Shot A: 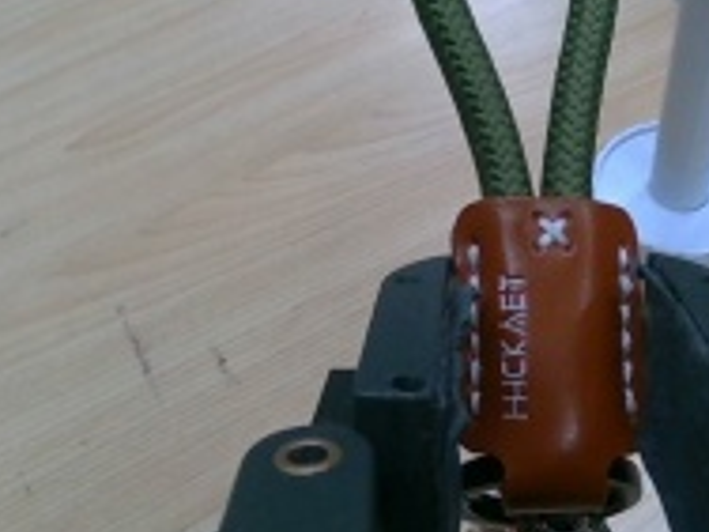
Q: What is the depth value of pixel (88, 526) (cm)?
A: Somewhere near 23.4 cm.
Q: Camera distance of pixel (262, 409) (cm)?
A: That's 24.7 cm.
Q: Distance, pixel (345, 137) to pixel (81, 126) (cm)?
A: Looks like 10.3 cm.
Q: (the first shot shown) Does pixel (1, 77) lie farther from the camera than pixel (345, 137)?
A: yep
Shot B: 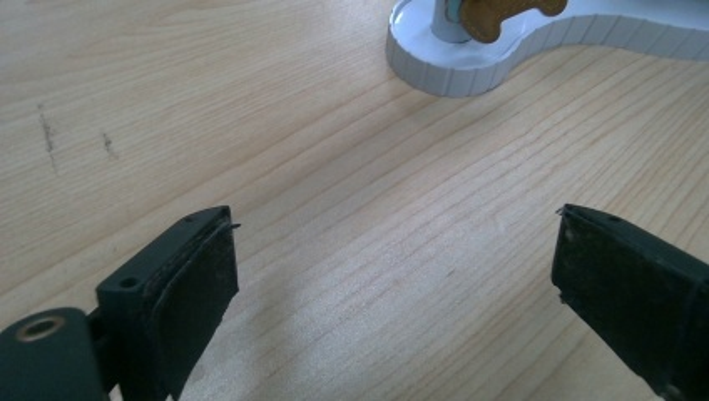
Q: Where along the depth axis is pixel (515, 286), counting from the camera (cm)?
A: Pixel (515, 286) sits about 11.9 cm away.
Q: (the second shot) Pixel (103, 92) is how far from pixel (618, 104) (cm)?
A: I get 22.6 cm.
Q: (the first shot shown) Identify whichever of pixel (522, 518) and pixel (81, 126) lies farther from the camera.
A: Pixel (81, 126), it's more distant.
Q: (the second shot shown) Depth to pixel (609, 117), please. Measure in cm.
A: 15.1 cm or so.
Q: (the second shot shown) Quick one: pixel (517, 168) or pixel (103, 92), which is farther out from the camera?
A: Pixel (103, 92) is further away.
